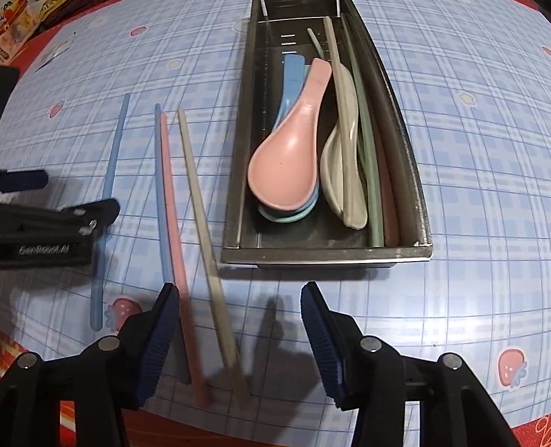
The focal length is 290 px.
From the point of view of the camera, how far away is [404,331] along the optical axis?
0.14 meters

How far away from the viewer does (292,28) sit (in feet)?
0.84

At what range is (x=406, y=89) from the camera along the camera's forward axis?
0.680 feet

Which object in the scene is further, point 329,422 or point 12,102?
point 12,102

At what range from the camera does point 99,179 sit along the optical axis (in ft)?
0.69

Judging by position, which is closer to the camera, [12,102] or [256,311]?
[256,311]

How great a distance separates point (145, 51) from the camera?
282 millimetres

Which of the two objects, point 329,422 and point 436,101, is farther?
point 436,101

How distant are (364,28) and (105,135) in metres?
0.25

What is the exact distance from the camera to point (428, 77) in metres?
0.21

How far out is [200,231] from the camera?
177 millimetres

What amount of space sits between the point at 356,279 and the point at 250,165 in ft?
0.28

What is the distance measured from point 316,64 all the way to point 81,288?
0.795ft

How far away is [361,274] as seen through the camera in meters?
0.16

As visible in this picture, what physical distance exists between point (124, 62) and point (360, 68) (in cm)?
27.3

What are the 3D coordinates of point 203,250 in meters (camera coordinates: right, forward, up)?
(-0.044, 0.173, -0.017)

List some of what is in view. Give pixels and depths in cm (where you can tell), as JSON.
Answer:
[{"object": "steel tray", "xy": [405, 163], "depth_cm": 13.9}, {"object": "table", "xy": [500, 135]}]

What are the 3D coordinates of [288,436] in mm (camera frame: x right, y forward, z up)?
(11, 129, -117)
